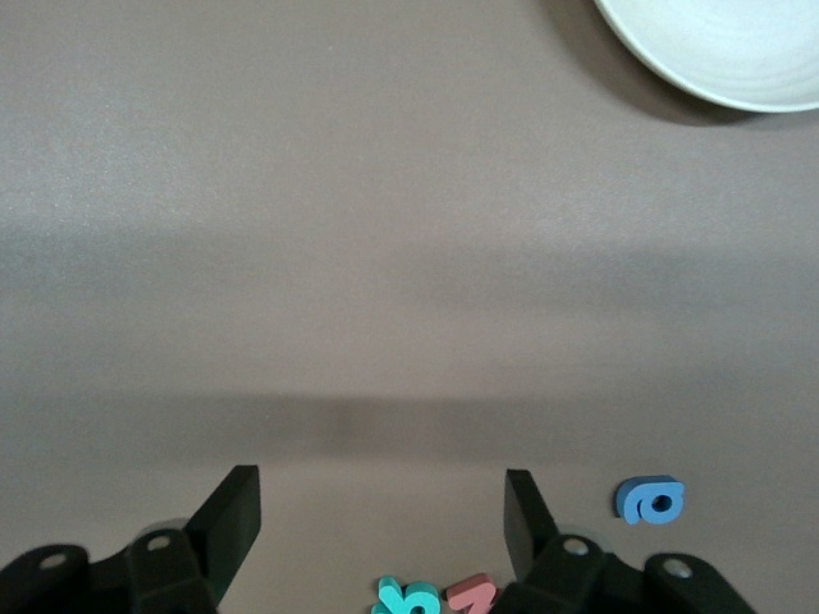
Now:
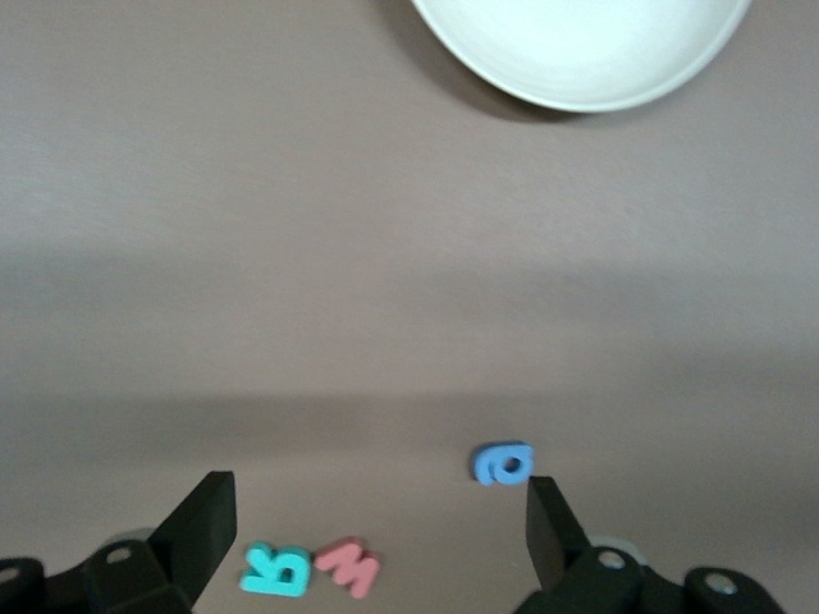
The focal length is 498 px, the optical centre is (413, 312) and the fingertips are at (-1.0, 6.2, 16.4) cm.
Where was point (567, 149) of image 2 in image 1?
[739, 153]
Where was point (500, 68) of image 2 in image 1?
[674, 63]
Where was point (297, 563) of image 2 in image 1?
[428, 601]
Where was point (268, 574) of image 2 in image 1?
[398, 612]
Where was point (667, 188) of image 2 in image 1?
out of view
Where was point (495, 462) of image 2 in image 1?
[641, 499]
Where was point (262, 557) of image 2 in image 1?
[395, 595]
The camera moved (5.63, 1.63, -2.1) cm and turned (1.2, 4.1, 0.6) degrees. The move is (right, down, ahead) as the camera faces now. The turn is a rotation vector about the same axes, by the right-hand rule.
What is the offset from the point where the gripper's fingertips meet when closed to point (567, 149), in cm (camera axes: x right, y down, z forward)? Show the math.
In image 1: (739, 153)
Lens distortion: small
With the camera's turn undone = (739, 153) rotated by (-1.2, -4.1, -0.6) degrees = (687, 168)
Shift in x = 687 - 567 = 120 px
Pixels from centre = 687 - 413 = 274 px
Depth = (focal length · move right - pixels from centre · move ahead) / shift = (498 · 5.63 - 274 · (-2.1)) / 120 = (2803.74 - (-575.4)) / 120 = 3379.14 / 120 = 28.2 cm
Right of the camera = (x - centre x) · depth / focal length = (567 - 413) · 28.2 / 498 = 8.7 cm
Down from the camera = (y - centre y) · depth / focal length = (149 - 312) · 28.2 / 498 = -9.2 cm
From the fingertips = (right, down, depth) - fingertips = (8.7, -9.2, 28.2) - (-1.0, 6.2, 16.4) = (9.7, -15.4, 11.8) cm
Between the fingers? no
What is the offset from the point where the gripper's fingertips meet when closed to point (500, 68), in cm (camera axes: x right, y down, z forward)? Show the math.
In image 1: (674, 63)
Lens distortion: small
With the camera's turn undone = (674, 63) rotated by (-1.2, -4.1, -0.6) degrees = (625, 82)
Shift in x = 625 - 500 = 125 px
Pixels from centre = 625 - 413 = 212 px
Depth = (focal length · move right - pixels from centre · move ahead) / shift = (498 · 5.63 - 212 · (-2.1)) / 125 = (2803.74 - (-445.2)) / 125 = 3248.94 / 125 = 26.0 cm
Right of the camera = (x - centre x) · depth / focal length = (500 - 413) · 26.0 / 498 = 4.5 cm
Down from the camera = (y - centre y) · depth / focal length = (68 - 312) · 26.0 / 498 = -12.7 cm
From the fingertips = (right, down, depth) - fingertips = (4.5, -12.7, 26.0) - (-1.0, 6.2, 16.4) = (5.5, -18.9, 9.6) cm
Between the fingers? no
